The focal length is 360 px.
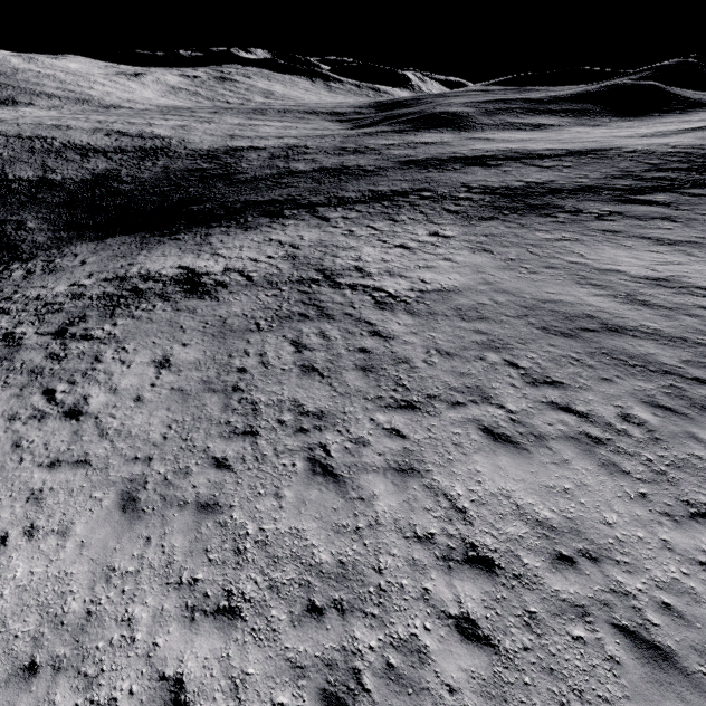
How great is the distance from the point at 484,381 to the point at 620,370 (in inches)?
150

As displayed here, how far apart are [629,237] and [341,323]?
1761 cm

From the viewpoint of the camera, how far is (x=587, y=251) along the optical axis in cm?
1866

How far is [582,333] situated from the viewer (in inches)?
469

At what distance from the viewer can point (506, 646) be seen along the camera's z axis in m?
4.98

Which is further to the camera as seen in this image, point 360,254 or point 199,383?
point 360,254

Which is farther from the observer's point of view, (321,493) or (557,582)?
(321,493)

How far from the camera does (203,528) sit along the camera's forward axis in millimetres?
6926

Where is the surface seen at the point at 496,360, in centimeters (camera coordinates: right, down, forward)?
(442, 22, 1100)

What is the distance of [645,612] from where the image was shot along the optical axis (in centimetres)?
519

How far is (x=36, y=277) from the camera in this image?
98.7 ft

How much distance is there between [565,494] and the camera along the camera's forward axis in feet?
22.7

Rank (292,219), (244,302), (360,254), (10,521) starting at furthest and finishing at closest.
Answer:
(292,219) → (360,254) → (244,302) → (10,521)

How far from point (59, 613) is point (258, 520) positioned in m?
3.29

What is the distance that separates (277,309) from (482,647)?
1355cm

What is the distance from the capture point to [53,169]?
61.4 metres

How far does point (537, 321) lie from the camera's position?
12850mm

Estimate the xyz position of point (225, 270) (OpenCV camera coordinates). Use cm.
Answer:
(-797, -513, 2226)

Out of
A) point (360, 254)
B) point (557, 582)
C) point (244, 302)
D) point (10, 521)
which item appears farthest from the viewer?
point (360, 254)

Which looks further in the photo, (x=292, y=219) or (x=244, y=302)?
(x=292, y=219)

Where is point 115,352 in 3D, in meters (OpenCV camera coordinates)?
(-9.48, -0.03, 14.26)

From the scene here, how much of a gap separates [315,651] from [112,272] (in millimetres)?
30020

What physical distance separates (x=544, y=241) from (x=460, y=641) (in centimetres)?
2088
